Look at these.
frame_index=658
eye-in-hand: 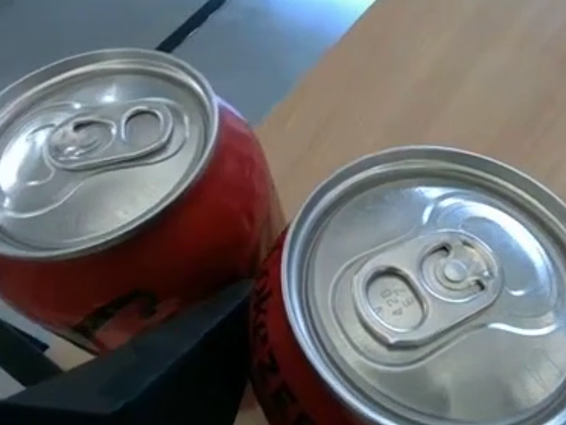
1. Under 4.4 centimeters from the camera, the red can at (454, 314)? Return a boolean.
False
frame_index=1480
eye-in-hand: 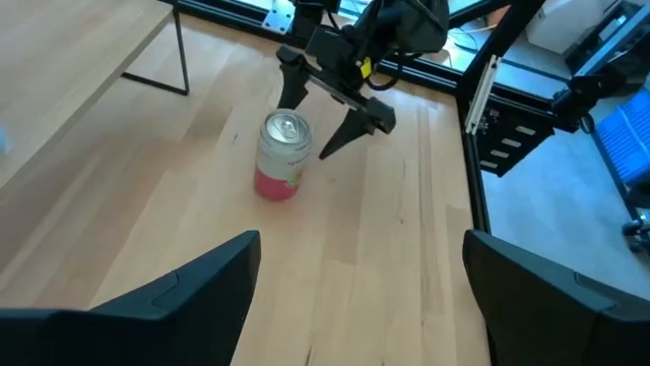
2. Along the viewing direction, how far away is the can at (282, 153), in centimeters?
38.6 centimeters
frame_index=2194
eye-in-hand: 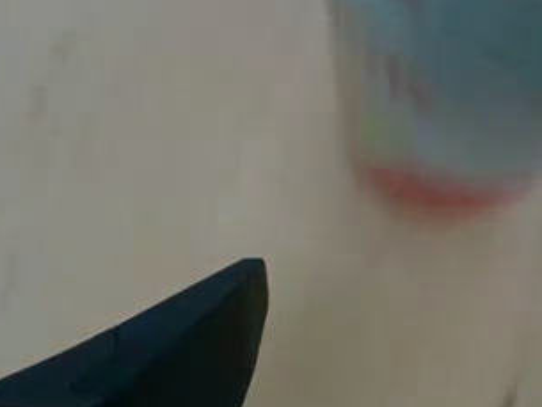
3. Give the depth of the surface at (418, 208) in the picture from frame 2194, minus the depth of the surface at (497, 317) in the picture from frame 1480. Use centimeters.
8.7 centimeters
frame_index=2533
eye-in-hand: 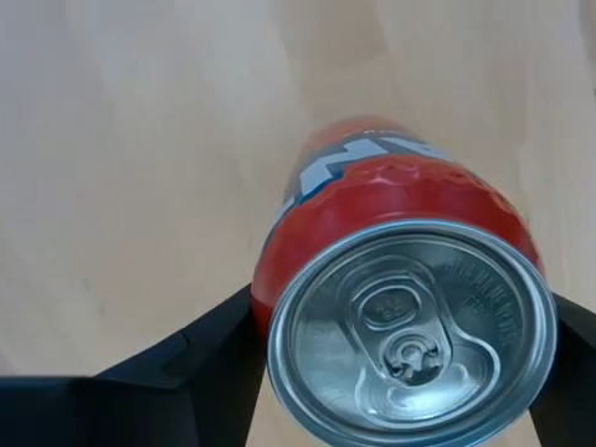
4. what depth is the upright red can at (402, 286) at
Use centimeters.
7.2 centimeters
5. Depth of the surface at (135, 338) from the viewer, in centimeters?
26.0 centimeters
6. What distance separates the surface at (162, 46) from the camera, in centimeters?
21.2 centimeters
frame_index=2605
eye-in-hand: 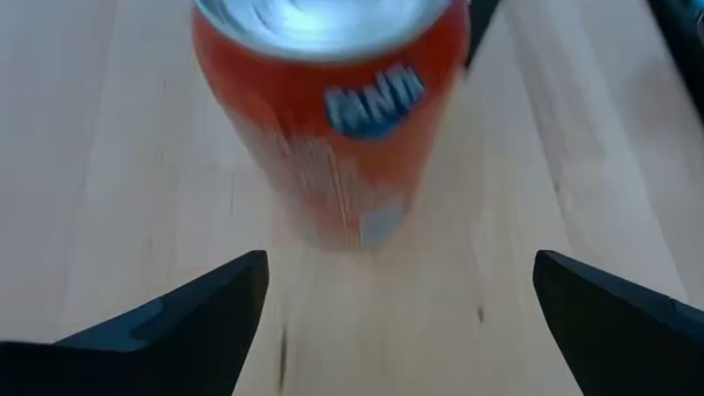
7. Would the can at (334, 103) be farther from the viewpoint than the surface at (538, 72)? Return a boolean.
False
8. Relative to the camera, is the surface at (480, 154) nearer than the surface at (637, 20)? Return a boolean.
True
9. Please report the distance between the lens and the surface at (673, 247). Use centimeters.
17.8 centimeters
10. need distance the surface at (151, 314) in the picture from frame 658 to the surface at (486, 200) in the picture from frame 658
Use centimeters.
7.4 centimeters
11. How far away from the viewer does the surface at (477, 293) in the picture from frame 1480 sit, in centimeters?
9.6 centimeters
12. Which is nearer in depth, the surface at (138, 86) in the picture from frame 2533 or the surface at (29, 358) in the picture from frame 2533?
The surface at (138, 86) in the picture from frame 2533
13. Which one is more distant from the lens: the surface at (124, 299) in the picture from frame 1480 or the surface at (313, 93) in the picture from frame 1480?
The surface at (313, 93) in the picture from frame 1480
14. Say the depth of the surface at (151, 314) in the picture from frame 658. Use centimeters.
11.1 centimeters
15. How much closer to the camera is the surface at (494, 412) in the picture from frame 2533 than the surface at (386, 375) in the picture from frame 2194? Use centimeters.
9.0 centimeters
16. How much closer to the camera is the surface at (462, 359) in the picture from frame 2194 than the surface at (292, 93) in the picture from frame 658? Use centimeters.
12.1 centimeters
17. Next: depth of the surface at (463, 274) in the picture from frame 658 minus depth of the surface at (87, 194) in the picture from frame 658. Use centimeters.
-2.9 centimeters
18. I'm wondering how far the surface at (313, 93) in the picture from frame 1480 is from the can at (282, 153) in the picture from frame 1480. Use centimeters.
26.6 centimeters
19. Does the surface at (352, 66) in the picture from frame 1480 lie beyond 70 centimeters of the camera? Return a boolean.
False
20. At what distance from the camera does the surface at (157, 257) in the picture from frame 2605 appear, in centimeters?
18.0 centimeters
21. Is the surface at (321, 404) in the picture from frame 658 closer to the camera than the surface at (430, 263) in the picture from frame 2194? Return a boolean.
True
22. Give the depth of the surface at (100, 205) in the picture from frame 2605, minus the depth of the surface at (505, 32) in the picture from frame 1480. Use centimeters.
-40.5 centimeters
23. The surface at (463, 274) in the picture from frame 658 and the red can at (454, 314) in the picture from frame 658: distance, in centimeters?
0.7 centimeters
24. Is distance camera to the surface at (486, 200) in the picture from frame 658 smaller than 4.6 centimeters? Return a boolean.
False
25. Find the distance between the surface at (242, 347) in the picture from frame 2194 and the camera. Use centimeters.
9.7 centimeters
